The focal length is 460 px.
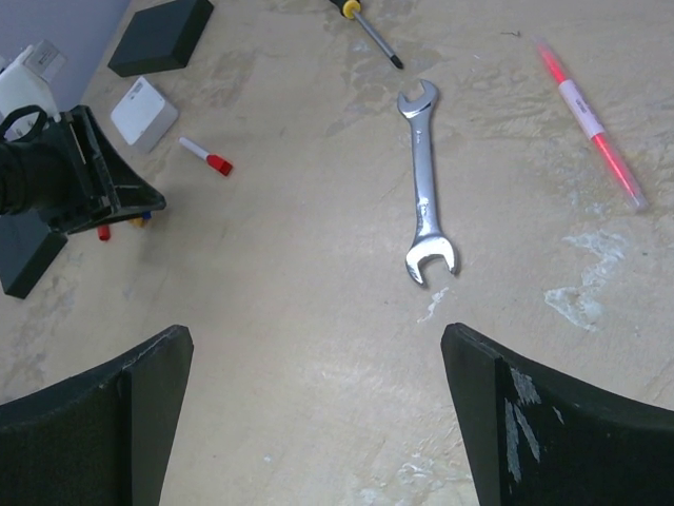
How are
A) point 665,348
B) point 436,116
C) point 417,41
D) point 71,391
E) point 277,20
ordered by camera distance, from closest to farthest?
1. point 71,391
2. point 665,348
3. point 436,116
4. point 417,41
5. point 277,20

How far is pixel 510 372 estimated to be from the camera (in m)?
0.099

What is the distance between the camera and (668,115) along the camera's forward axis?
27.4 cm

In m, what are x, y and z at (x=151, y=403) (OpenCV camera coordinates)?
(-0.045, 0.037, 0.109)

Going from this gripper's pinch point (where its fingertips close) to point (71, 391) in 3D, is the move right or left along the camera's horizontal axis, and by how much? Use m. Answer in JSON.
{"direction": "left", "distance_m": 0.045}

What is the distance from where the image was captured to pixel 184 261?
0.446 m

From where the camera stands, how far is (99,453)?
0.277 ft

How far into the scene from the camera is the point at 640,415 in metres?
0.072

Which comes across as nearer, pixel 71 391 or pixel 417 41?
pixel 71 391

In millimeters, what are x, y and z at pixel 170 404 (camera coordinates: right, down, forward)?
(-46, 42, 124)

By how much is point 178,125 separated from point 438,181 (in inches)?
13.87

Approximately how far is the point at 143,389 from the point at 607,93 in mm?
320

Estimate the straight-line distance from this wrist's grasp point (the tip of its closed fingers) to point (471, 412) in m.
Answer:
0.051

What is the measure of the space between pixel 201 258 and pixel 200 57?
29.5cm

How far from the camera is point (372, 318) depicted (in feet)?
1.054

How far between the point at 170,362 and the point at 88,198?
0.317 m

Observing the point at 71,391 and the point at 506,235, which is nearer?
the point at 71,391

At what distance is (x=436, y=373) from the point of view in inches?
11.19

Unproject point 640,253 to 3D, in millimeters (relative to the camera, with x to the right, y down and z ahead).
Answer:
(166, 0, 254)

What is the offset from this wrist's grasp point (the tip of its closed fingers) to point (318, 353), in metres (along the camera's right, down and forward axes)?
(-0.007, 0.045, 0.184)

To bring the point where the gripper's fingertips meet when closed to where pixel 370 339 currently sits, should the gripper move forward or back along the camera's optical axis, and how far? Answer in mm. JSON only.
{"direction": "forward", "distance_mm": 168}

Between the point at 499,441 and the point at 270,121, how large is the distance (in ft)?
1.343

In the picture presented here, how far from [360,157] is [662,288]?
8.95 inches

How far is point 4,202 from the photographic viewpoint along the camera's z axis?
342 mm

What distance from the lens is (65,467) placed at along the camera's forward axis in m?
0.073

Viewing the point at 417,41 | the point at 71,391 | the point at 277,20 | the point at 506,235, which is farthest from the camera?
the point at 277,20

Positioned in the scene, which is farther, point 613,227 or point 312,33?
point 312,33
